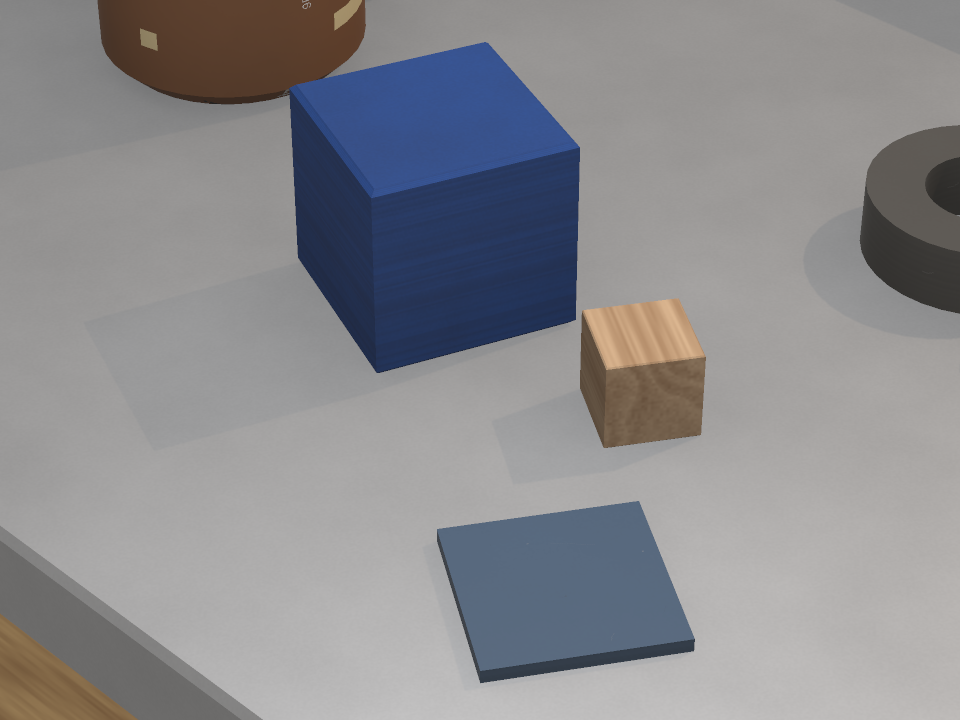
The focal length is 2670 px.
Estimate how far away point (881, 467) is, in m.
0.64
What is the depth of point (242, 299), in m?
0.70
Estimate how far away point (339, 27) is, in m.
0.77
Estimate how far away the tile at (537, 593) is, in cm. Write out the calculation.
Actual span ≈ 4.9 cm
Edges: (457, 606), (668, 574)
Apparent span = √((668 - 457)² + (606 - 574)²) = 213 px
Distance = focal length × actual span / apparent span = 2670 × 4.9 / 213 = 61.4 cm
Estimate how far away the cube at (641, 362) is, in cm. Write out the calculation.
Actual span ≈ 3.4 cm
Edges: (634, 304), (651, 441)
Apparent span = √((651 - 634)² + (441 - 304)²) = 138 px
Distance = focal length × actual span / apparent span = 2670 × 3.4 / 138 = 65.8 cm
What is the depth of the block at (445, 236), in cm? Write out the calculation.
Actual span ≈ 7.6 cm
Edges: (406, 60), (471, 347)
Apparent span = √((471 - 406)² + (347 - 60)²) = 294 px
Distance = focal length × actual span / apparent span = 2670 × 7.6 / 294 = 69.0 cm
